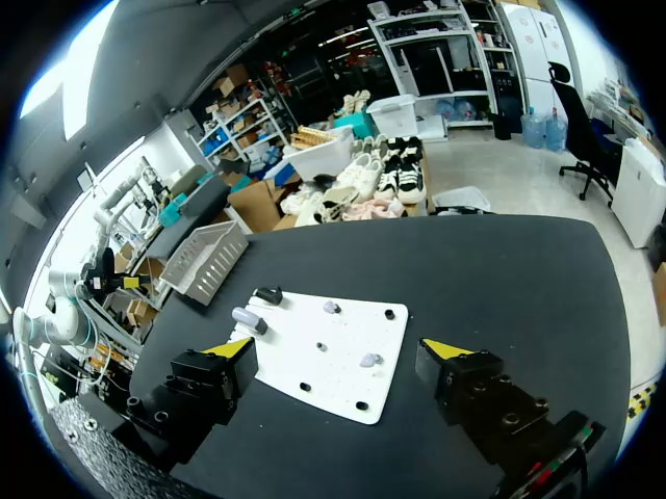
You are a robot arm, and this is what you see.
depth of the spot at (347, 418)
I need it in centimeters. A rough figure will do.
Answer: around 21 cm
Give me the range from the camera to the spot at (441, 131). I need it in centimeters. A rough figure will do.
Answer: around 108 cm
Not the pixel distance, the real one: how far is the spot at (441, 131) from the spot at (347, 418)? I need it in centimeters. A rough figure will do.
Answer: around 147 cm
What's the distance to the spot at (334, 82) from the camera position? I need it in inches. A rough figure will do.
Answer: around 105 in
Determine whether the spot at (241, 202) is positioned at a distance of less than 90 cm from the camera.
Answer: no
